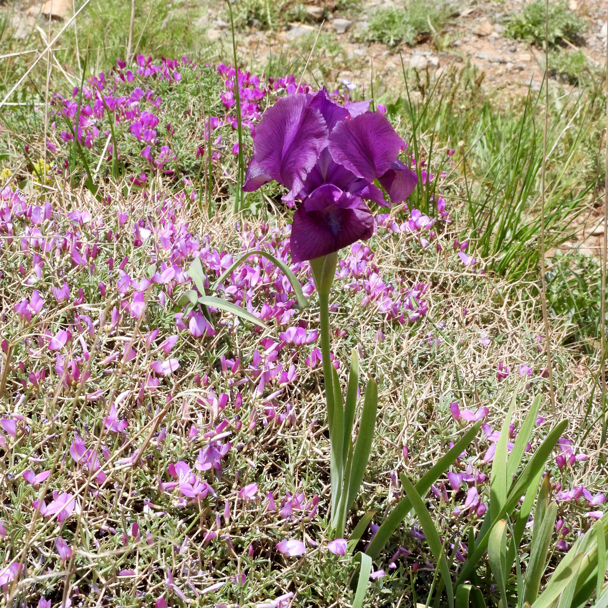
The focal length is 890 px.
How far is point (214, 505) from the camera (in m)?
0.562
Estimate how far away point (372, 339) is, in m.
0.721
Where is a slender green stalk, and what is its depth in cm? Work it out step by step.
Pixel: (327, 357)
Endpoints: (322, 294), (331, 440)
Size in pixels = √((331 − 322)² + (440 − 294)²) = 146 px
Actual size ≈ 8.0 cm
Distance from the camera = focal length × actual size ÷ size in pixels = 890 × 8.0 ÷ 146 = 48.8 cm
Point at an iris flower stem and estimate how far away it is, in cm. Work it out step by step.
Pixel: (323, 291)
Endpoints: (323, 256), (332, 521)
Size in pixels = √((332 − 323)² + (521 − 256)²) = 265 px
Actual size ≈ 14.2 cm
Distance from the camera = focal length × actual size ÷ size in pixels = 890 × 14.2 ÷ 265 = 47.7 cm
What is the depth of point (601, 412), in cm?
72.6
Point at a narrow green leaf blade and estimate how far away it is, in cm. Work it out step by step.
Pixel: (337, 448)
Endpoints: (334, 368), (338, 532)
Size in pixels = √((338 − 334)² + (532 − 368)²) = 164 px
Actual size ≈ 9.7 cm
Distance from the camera = focal length × actual size ÷ size in pixels = 890 × 9.7 ÷ 164 = 52.6 cm
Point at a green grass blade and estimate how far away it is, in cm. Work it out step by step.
Pixel: (514, 495)
Endpoints: (457, 582), (564, 420)
Size in pixels = √((564 − 457)² + (582 − 420)²) = 194 px
Actual size ≈ 11.3 cm
Distance from the camera = focal length × actual size ÷ size in pixels = 890 × 11.3 ÷ 194 = 51.8 cm
